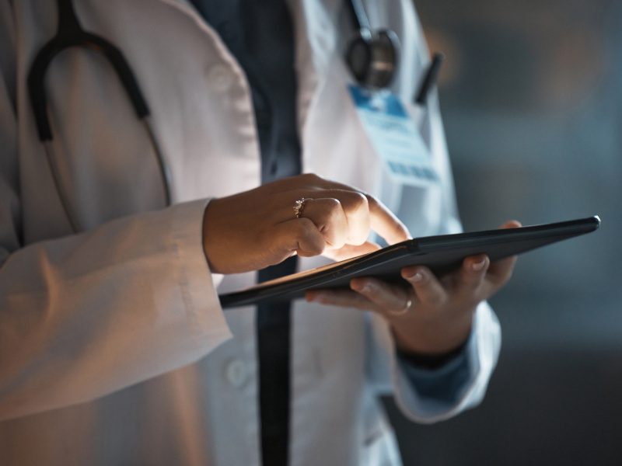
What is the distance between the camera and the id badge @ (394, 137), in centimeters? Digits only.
76.7
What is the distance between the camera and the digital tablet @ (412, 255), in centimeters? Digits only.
52.6
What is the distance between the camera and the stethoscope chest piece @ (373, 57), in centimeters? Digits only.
76.5
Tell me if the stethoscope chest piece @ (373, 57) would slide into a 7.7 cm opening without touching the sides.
yes
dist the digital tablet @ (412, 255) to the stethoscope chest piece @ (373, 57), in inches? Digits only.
11.4
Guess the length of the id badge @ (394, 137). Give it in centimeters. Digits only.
10.5
